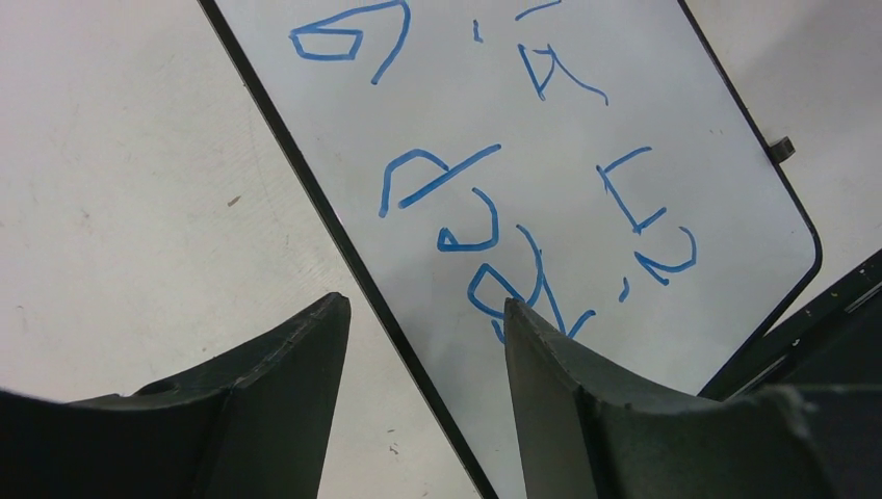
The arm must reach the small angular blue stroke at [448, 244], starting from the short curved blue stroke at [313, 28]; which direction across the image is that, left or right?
Right.

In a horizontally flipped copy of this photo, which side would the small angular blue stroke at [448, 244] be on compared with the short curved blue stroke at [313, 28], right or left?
Left.

